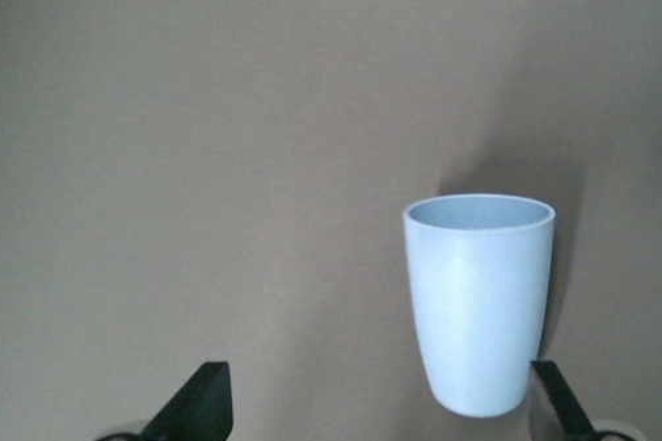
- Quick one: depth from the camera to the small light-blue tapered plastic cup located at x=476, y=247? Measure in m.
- I'd estimate 0.245 metres.
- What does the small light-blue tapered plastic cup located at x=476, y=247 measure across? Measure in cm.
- 7.1 centimetres wide.
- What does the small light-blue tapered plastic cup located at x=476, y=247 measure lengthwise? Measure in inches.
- Best guess, 5.0 inches.
